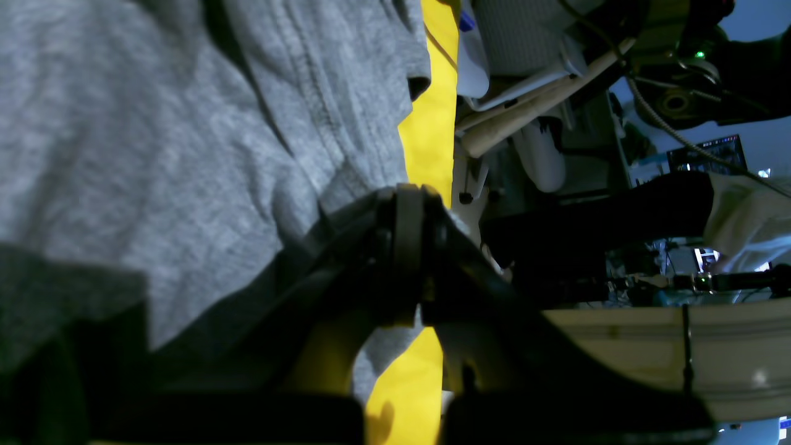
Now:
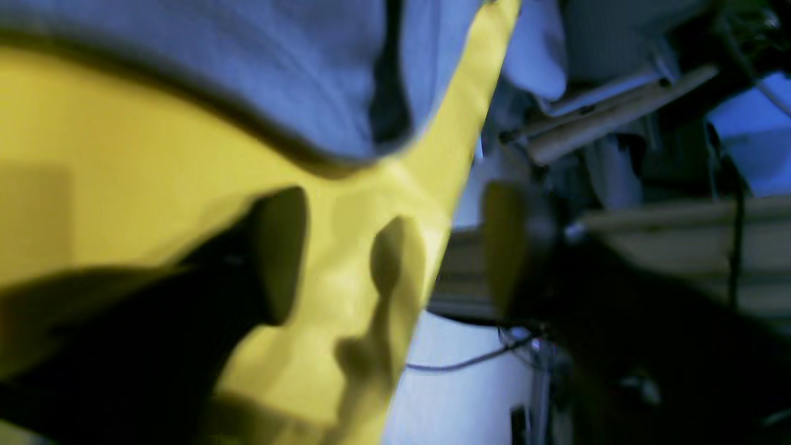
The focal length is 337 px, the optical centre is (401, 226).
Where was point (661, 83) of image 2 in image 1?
[570, 76]
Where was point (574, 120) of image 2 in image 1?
[501, 113]
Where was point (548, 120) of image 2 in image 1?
[477, 113]
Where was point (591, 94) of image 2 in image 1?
[513, 90]
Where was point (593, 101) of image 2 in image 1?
[515, 95]
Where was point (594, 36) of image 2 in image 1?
[508, 33]
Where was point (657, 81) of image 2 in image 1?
[567, 76]
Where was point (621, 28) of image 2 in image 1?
[531, 25]
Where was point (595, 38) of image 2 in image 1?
[509, 35]
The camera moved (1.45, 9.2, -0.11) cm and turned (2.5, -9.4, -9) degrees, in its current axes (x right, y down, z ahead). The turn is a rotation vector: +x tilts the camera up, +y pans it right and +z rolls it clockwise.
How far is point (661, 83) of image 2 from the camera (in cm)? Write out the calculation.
In image 1: (570, 76)
Lens distortion: small
Without the rotation = (570, 76) rotated by (-2.5, 9.4, 9) degrees = (665, 113)
Shift in y = 113 - 83 = 30 px
Pixels from centre = 113 - 226 = -113 px
Depth = (focal length · move down - pixels from centre · move ahead) / shift = (337 · 9.2 - (-113) · (-0.11)) / 30 = (3100.4 - 12.43) / 30 = 3087.97 / 30 = 102.9 cm
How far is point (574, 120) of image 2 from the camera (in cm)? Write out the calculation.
In image 1: (501, 113)
Lens distortion: small
Without the rotation = (501, 113) rotated by (-2.5, 9.4, 9) degrees = (580, 144)
Shift in y = 144 - 120 = 24 px
Pixels from centre = 144 - 226 = -82 px
Depth = (focal length · move down - pixels from centre · move ahead) / shift = (337 · 9.2 - (-82) · (-0.11)) / 24 = (3100.4 - 9.02) / 24 = 3091.38 / 24 = 128.8 cm
